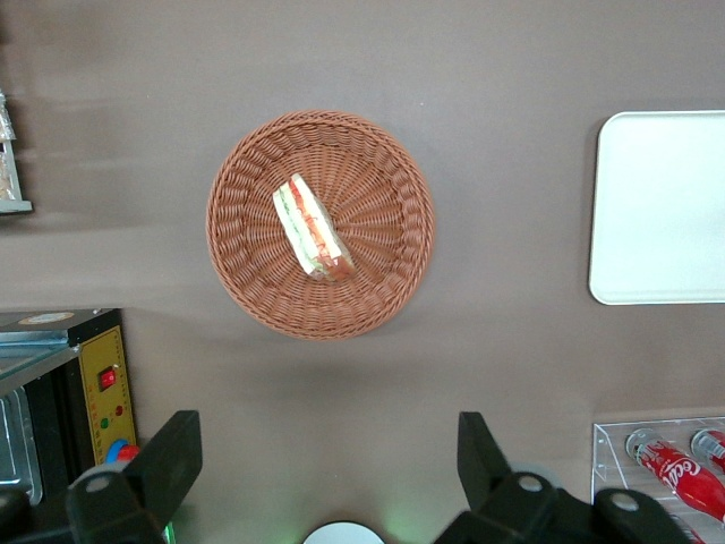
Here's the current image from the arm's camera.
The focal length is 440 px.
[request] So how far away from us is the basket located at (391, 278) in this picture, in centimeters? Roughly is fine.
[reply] 60
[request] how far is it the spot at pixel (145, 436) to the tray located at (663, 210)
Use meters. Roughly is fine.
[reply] 0.83
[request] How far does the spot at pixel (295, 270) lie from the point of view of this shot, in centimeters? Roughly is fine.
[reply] 62
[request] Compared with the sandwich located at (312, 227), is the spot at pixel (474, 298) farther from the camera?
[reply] yes
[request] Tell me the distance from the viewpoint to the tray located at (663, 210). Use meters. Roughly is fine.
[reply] 0.62
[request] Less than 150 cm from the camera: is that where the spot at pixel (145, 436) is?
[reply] yes
